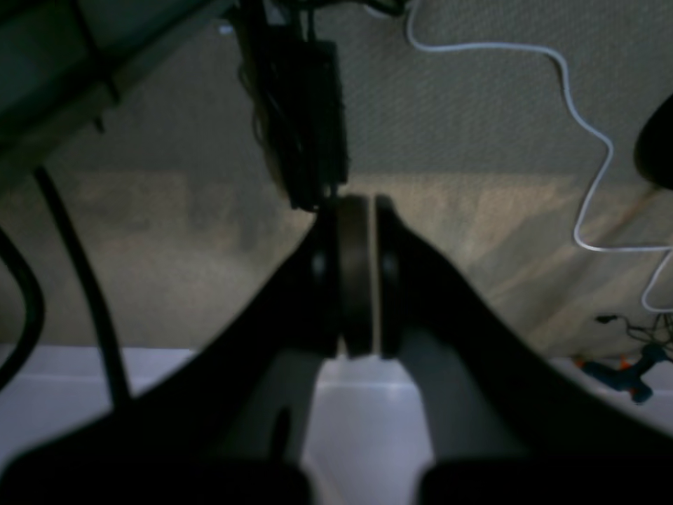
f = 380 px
What is the true 3D distance from the table at (519, 271) to the surface at (666, 311)?
[A] 41 centimeters
[B] 79 centimeters
A
distance camera the surface at (138, 123)
[A] 62 centimeters
[B] 29 centimeters
[C] 130 centimeters
A
Quick check: how far is the surface at (138, 123) from the surface at (378, 26)?
[A] 39 centimeters
[B] 72 centimeters
A
Guess how far the table at (519, 271) is from the lens.
[A] 158 centimeters
[B] 78 centimeters
B
How far does the camera sit from the surface at (466, 199)?
[A] 45 centimeters
[B] 66 centimeters
B
